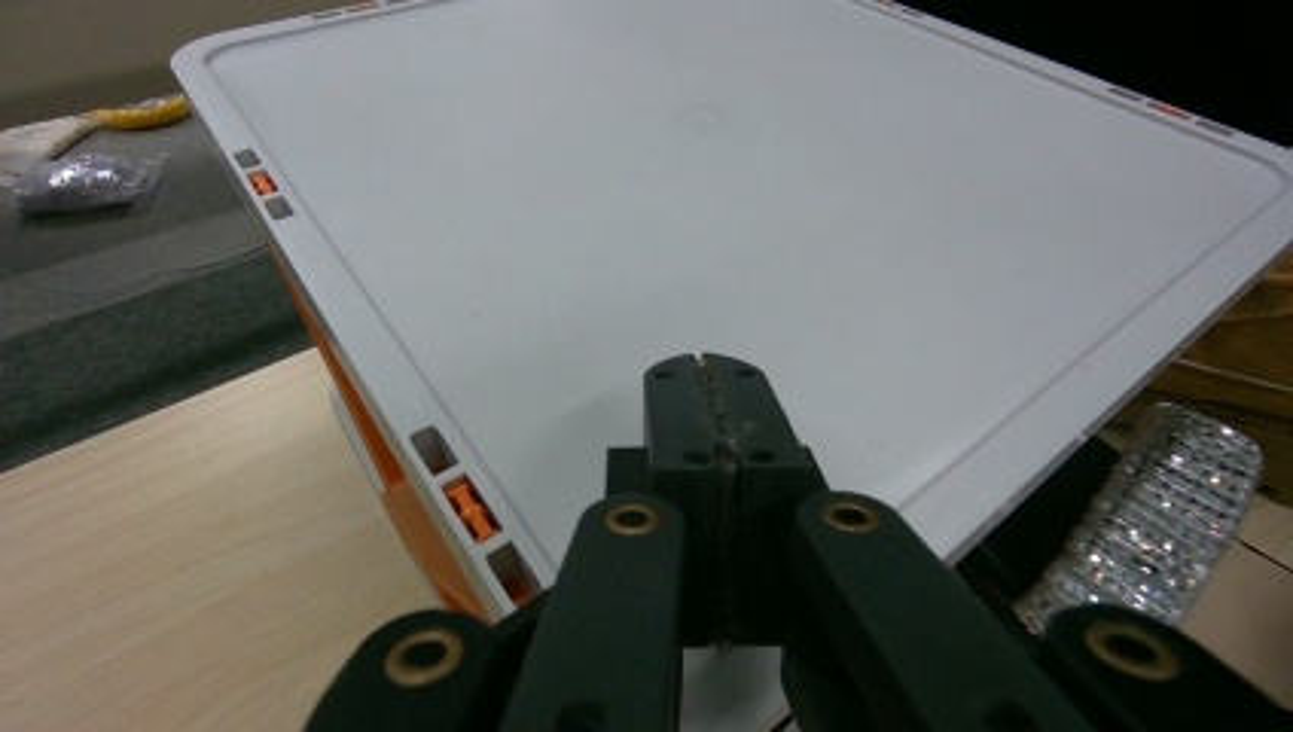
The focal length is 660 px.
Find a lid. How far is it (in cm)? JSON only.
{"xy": [763, 215], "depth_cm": 16.0}
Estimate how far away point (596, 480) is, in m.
0.090
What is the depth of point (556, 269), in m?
0.143
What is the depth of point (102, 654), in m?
0.245
